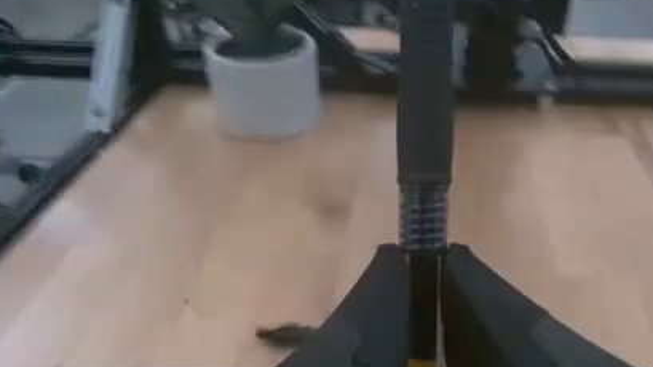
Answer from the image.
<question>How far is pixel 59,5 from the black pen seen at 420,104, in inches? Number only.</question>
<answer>134.0</answer>
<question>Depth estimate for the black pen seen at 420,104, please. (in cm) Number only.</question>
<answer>9.1</answer>
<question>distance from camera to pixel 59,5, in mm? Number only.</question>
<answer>2998</answer>
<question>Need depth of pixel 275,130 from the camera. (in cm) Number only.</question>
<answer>47.9</answer>
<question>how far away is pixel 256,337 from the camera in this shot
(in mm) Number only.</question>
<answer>300</answer>
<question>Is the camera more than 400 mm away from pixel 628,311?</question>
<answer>No.</answer>
